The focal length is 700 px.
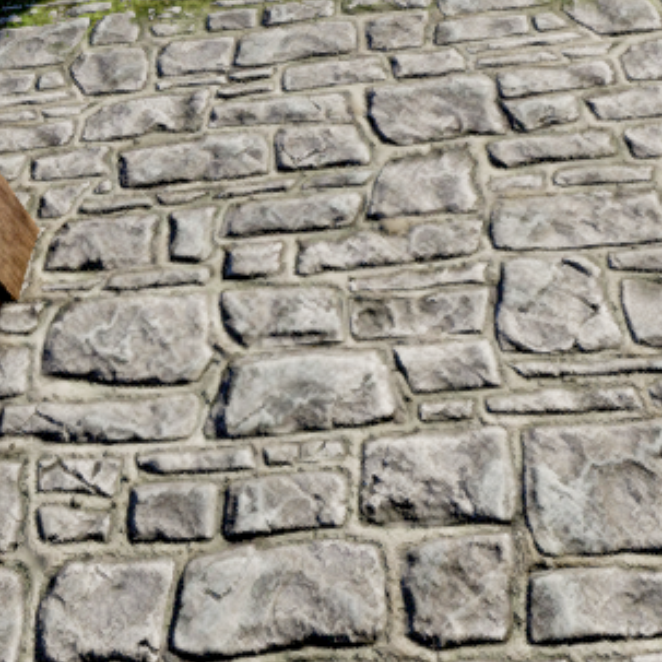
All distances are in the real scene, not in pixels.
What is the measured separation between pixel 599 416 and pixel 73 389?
2.51m

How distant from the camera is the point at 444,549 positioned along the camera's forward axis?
118 inches

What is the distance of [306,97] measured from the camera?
4444mm

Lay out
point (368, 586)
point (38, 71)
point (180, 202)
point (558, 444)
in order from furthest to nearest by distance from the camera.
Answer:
1. point (38, 71)
2. point (180, 202)
3. point (558, 444)
4. point (368, 586)

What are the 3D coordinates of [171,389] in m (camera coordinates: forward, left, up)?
(3.47, 0.79, -0.27)

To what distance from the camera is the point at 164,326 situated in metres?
3.66

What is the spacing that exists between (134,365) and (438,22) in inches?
123

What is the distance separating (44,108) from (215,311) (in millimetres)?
2209

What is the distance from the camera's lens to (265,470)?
10.6 feet

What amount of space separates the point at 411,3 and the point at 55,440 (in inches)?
148

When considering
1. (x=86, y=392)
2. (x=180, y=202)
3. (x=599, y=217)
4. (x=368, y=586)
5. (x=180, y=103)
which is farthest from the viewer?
(x=180, y=103)

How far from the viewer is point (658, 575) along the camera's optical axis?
2.89 m

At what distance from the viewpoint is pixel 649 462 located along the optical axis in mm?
3107

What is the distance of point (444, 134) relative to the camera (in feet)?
13.7

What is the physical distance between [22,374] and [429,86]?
2.97 meters

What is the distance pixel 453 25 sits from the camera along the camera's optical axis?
4678 mm

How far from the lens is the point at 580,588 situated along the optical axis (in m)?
2.89

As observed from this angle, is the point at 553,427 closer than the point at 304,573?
No

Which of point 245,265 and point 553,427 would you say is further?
point 245,265

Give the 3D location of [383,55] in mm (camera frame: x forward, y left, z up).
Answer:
(4584, -351, 1884)

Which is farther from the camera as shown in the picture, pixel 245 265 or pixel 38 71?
pixel 38 71

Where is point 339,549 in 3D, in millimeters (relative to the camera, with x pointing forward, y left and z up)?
(3039, -28, -888)

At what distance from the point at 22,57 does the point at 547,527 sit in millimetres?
4686
